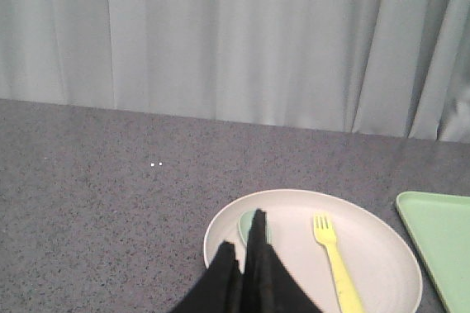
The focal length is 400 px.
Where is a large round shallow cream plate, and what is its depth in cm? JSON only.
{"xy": [384, 270], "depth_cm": 44.7}
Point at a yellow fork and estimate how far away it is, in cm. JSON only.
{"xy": [351, 305], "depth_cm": 39.6}
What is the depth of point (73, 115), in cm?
70.7
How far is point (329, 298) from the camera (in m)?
0.413
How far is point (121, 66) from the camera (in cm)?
69.9
